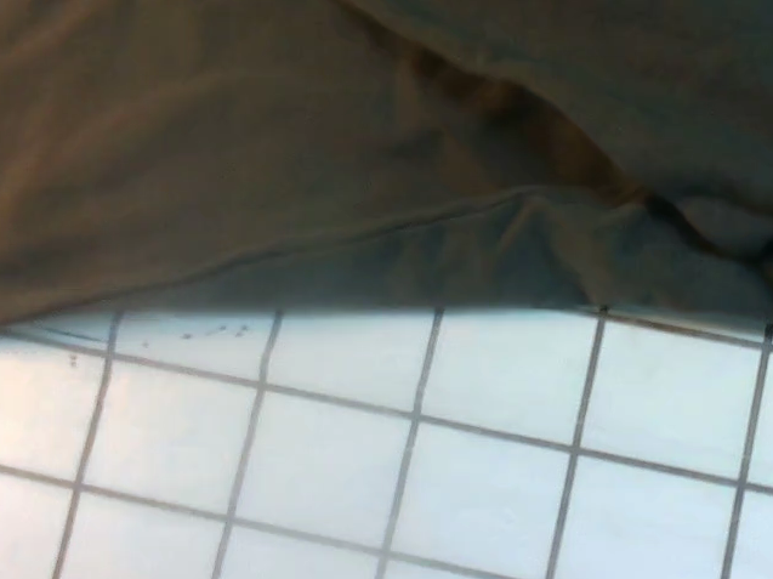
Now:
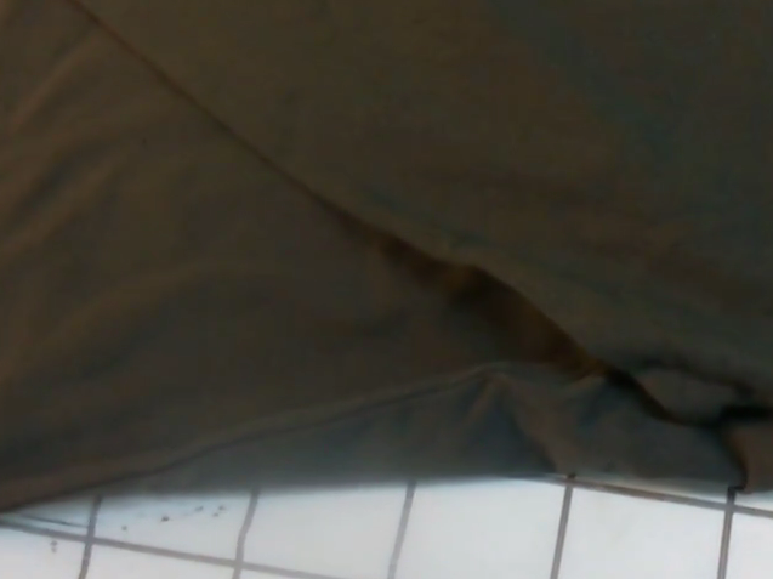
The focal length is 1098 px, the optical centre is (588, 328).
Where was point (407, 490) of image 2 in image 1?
[434, 318]
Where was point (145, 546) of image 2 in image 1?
[166, 364]
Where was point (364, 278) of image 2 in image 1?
[393, 95]
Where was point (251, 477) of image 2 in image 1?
[275, 297]
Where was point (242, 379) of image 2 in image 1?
[265, 196]
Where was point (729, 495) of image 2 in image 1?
[768, 335]
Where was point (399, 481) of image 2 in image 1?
[427, 308]
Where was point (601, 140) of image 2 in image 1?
out of view
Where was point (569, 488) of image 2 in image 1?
[602, 322]
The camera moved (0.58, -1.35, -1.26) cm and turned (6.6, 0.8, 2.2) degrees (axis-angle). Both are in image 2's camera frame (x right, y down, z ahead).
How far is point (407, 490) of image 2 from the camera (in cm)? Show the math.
In image 1: (434, 318)
Lens distortion: small
With the camera's turn undone = (434, 318) rotated by (-6.6, -0.8, -2.2) degrees = (420, 451)
Disparity in y = 451 − 490 = -39 px
Pixels from centre = 451 − 328 = 123 px
Depth = (focal length × move down − pixels from centre × move ahead) ÷ disparity = (1098 × (-1.35) − 123 × (-1.26)) ÷ (-39) = (-1482.3 − (-154.98)) ÷ (-39) = -1327.32 ÷ (-39) = 34.0 cm
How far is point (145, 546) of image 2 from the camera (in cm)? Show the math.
In image 1: (166, 364)
Lens distortion: small
With the camera's turn undone = (166, 364) rotated by (-6.6, -0.8, -2.2) degrees = (148, 509)
Disparity in y = 509 − 546 = -37 px
Pixels from centre = 509 − 328 = 181 px
Depth = (focal length × move down − pixels from centre × move ahead) ÷ disparity = (1098 × (-1.35) − 181 × (-1.26)) ÷ (-37) = (-1482.3 − (-228.06)) ÷ (-37) = -1254.24 ÷ (-37) = 33.9 cm
